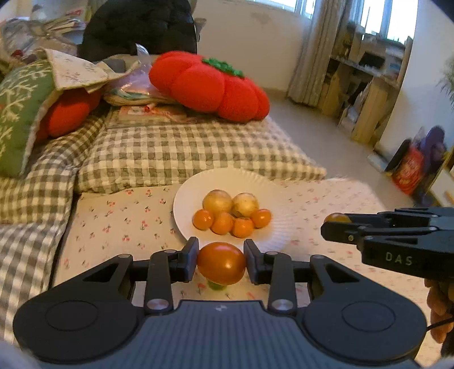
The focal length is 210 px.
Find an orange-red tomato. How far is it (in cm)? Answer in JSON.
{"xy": [221, 262], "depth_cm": 13.0}
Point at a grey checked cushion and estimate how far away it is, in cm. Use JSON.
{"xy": [181, 153], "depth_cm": 43.7}
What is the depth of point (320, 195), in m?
0.490
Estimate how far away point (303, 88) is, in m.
2.026
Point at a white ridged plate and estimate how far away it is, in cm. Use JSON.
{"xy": [187, 198], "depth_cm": 37.6}
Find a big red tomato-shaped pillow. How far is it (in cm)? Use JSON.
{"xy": [210, 85], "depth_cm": 45.9}
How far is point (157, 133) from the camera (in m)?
0.462
